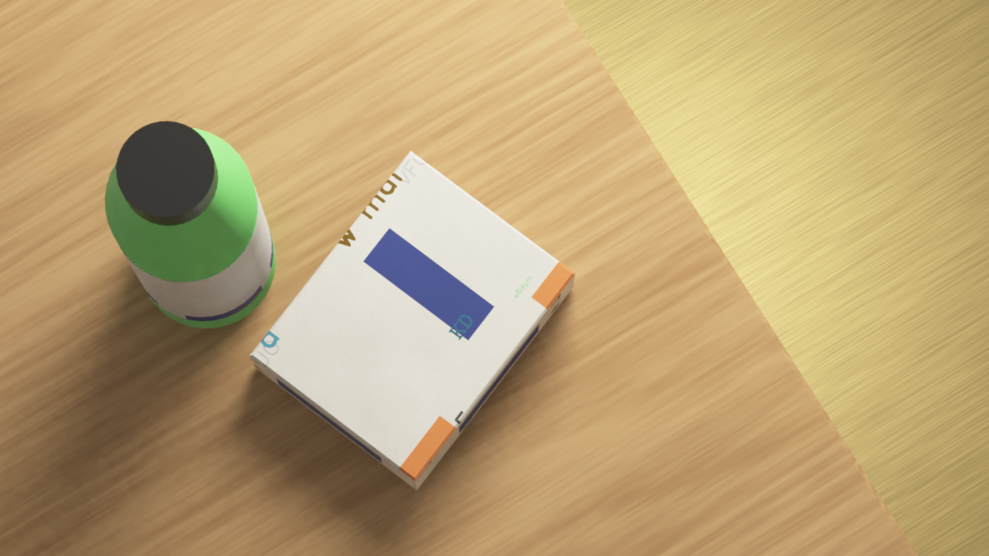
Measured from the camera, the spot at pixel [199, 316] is 105.4 cm away.
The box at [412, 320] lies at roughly 105.2 cm from the camera.
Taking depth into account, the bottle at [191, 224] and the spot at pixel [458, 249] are 13.0 cm apart.
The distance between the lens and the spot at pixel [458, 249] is 105.7 cm.
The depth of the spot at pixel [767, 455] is 107.1 cm.
